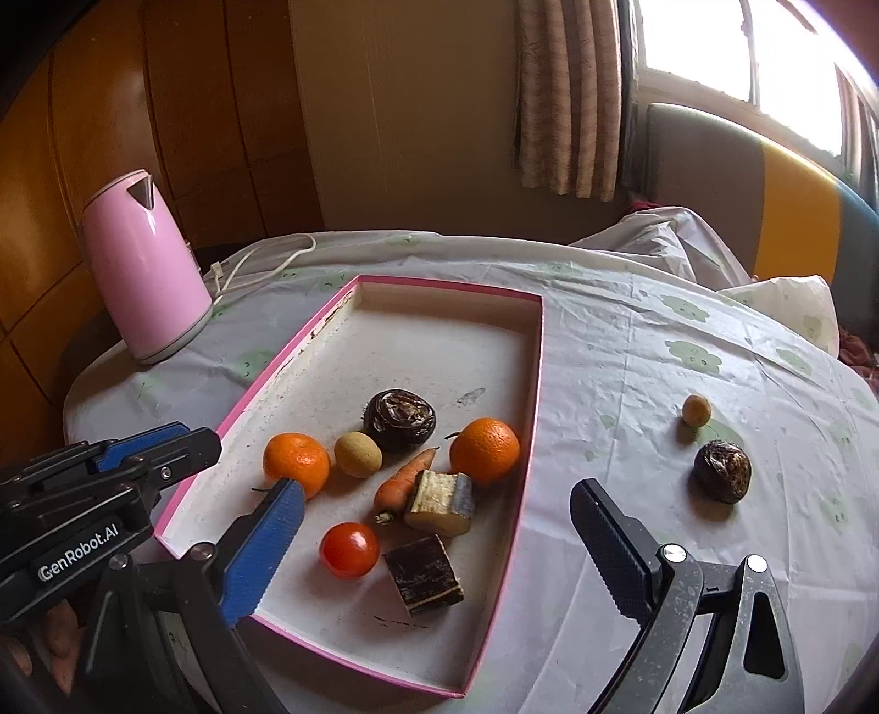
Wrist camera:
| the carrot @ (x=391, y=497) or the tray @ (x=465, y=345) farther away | tray |
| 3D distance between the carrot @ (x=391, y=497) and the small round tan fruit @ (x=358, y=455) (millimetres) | 33 |
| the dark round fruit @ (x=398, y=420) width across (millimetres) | 42 |
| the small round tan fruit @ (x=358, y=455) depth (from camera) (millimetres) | 184 |
